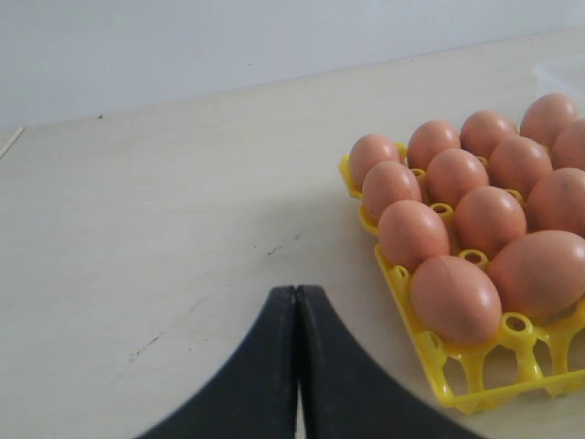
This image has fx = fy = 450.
Input: If the hand keeps moving straight where it points, how far until the fingertips are level with the yellow tray at (457, 389) (millimeters)? Roughly is fine. Don't use digits.
Output: Ninety-four millimetres
Input: In the image seen by the wrist camera, must the arm shift upward or downward to aim at the yellow tray at (457, 389)?
Output: Down
Input: Is the yellow tray at (457, 389) sitting left or right of the fingertips?
Output: Right
